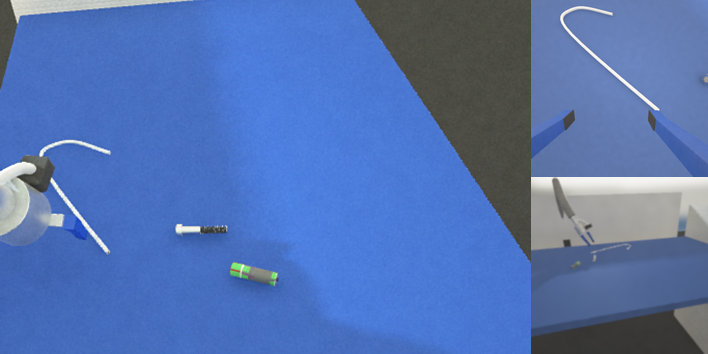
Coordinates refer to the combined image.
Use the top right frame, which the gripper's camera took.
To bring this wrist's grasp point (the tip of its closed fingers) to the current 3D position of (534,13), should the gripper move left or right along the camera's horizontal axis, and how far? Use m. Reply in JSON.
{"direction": "left", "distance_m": 0.193}

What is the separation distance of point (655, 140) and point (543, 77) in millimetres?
211

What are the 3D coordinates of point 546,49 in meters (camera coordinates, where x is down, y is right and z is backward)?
(-0.078, -0.147, -0.177)

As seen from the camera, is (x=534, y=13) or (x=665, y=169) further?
(x=534, y=13)

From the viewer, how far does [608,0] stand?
233mm

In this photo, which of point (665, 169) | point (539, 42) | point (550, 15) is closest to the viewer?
point (665, 169)

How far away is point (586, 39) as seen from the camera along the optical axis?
0.616 feet

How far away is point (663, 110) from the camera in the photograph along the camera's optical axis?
14.2cm

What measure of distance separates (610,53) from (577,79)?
0.081 meters

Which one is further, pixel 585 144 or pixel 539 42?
pixel 539 42

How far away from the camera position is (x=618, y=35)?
0.193 meters

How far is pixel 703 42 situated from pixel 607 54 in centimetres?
20.7

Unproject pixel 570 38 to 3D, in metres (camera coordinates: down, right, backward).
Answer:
(-0.106, -0.104, -0.188)

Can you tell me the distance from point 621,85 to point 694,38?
19.5 cm

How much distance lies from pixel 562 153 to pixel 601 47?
18.9 centimetres

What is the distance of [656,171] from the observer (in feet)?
0.381

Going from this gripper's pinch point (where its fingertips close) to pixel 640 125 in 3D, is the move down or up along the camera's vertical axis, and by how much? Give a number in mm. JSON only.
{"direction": "down", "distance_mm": 27}

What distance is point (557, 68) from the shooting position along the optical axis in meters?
0.164

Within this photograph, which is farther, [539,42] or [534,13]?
[534,13]

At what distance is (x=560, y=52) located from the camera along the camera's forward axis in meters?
0.176

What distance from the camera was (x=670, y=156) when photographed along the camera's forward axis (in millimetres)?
122

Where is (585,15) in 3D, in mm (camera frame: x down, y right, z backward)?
(-174, -80, -212)

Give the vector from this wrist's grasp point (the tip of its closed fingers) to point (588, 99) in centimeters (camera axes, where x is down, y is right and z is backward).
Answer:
(-1.2, -4.1, -4.9)

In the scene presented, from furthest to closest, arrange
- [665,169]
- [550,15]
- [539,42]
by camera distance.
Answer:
[550,15] > [539,42] > [665,169]

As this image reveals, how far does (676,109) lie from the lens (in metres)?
0.143

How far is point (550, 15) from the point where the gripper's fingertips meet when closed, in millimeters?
277

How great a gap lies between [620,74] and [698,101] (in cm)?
13.8
